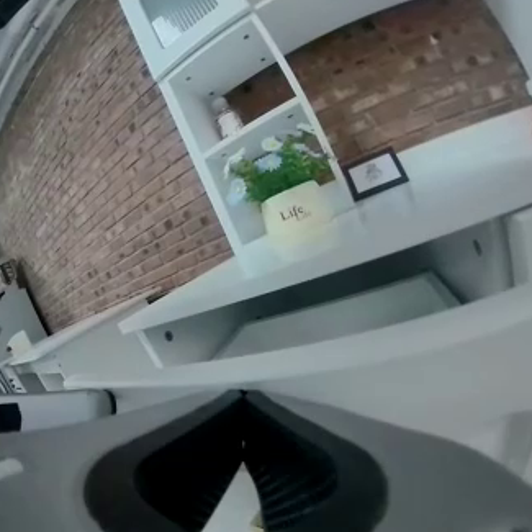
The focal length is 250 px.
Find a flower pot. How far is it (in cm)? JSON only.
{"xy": [285, 198], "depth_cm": 40.2}
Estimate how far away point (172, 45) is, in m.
0.486
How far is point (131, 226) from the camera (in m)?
1.113
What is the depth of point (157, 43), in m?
0.496
